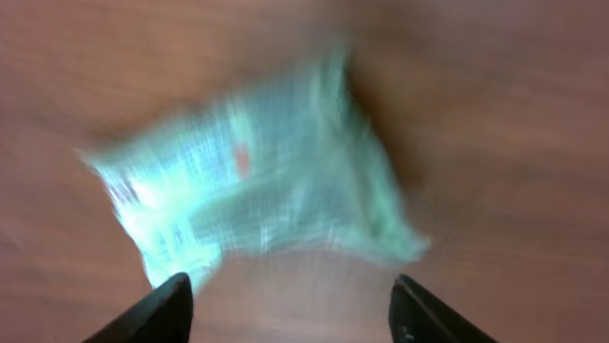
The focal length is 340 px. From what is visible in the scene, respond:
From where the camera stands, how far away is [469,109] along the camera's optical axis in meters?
0.123

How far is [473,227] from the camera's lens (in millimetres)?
143

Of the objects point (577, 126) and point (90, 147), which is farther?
point (90, 147)

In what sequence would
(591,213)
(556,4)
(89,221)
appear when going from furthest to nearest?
(89,221) → (591,213) → (556,4)

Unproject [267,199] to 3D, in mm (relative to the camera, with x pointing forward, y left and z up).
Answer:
(152, 17, -13)

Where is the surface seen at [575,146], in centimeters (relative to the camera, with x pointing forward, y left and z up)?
(12.3, -9.5, 0.9)

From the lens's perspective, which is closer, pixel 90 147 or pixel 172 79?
pixel 172 79

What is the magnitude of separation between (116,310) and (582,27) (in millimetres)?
257

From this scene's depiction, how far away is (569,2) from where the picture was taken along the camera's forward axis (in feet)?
0.347

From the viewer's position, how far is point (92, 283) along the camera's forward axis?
197 millimetres

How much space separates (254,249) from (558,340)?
0.477 feet

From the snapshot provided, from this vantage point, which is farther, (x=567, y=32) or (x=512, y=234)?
(x=512, y=234)

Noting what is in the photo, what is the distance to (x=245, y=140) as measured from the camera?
142 millimetres

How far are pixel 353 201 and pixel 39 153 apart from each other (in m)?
0.153

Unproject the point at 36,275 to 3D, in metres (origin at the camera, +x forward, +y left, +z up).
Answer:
(0.203, 0.165, -0.064)

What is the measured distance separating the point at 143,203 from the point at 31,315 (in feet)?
0.470

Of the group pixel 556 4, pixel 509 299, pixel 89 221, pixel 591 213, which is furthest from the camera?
pixel 89 221

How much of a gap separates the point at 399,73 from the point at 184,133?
9.0cm

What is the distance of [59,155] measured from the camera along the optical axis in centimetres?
16.0

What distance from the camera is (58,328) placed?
223 mm

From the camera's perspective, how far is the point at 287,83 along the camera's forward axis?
12.9cm

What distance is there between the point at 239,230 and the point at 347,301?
6.4 centimetres

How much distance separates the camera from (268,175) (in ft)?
0.482
